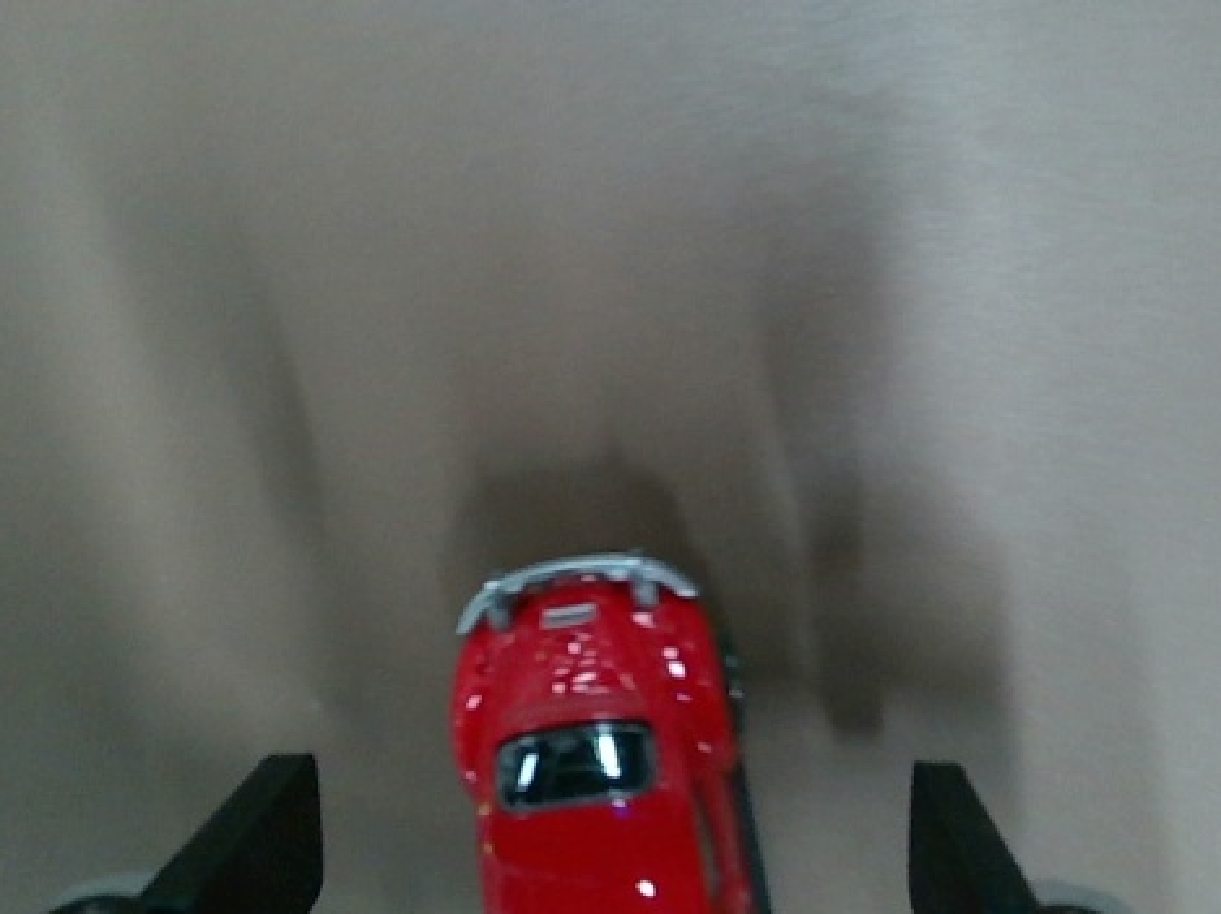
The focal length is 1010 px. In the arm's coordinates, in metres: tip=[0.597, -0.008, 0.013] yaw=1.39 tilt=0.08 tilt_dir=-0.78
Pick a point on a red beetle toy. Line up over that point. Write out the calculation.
Red beetle toy: pixel (607, 831)
Going straight down, the gripper lands at: (624, 787)
Offset right in the picture ≈ 0.000 m
Offset up in the picture ≈ 0.006 m (measured parallel to the ground, though from here the point appears below the landing spot)
Picture right, in the arm's axes = (cos(yaw), sin(yaw)) = (cos(1.39), sin(1.39)) = (0.180, 0.984)
Picture up, in the arm's axes = (-sin(yaw), cos(yaw)) = (-0.984, 0.180)
Move = offset right × picture right + offset up × picture up = 0.000 × (0.180, 0.984) + 0.006 × (-0.984, 0.180) = (-0.006, 0.001) m
New position = tip + move = (0.597, -0.008) + (-0.006, 0.001) = (0.591, -0.007) m
Distance to move = √((-0.006)² + 0.001²) = 0.006 m
Lined up to begin with (within 0.02 m)? 0.006 < 0.02, so yes
